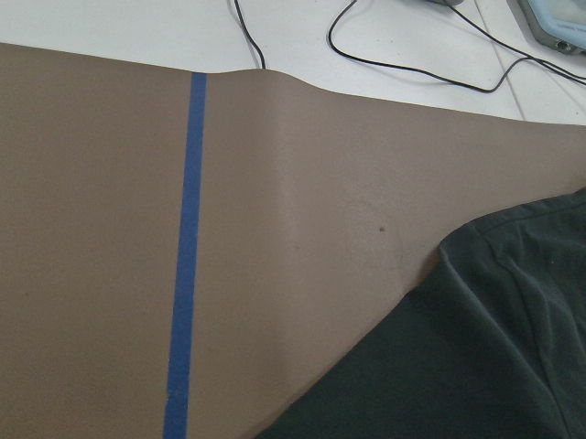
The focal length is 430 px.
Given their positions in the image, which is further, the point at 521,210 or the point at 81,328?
the point at 521,210

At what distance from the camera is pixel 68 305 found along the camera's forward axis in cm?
20.5

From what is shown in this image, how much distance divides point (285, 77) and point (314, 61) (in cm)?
20.9

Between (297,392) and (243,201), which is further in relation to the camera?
(243,201)

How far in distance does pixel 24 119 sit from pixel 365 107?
227 mm

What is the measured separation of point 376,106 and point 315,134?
0.064 m

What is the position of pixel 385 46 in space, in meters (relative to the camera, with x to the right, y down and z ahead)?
(0.117, -0.224, 0.542)

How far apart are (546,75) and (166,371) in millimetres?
644

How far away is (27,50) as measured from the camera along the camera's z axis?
270 mm

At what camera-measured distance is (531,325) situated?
0.843 ft

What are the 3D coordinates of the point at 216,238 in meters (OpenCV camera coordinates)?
(-0.043, 0.009, 0.241)

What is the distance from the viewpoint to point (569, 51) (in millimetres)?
639

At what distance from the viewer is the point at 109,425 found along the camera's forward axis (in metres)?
0.185

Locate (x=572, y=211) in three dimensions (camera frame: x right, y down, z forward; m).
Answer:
(0.208, -0.008, 0.317)

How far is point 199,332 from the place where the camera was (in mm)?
214

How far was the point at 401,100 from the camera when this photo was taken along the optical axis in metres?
0.501

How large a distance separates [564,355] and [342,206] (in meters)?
0.162

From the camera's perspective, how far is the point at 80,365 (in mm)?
194

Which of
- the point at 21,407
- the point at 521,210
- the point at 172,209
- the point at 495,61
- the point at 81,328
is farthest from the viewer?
the point at 495,61

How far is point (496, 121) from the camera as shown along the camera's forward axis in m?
0.354

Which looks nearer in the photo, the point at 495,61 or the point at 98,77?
the point at 98,77

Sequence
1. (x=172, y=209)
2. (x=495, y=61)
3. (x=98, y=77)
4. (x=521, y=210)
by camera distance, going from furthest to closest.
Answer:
(x=495, y=61)
(x=521, y=210)
(x=98, y=77)
(x=172, y=209)

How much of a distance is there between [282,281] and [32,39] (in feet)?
1.193
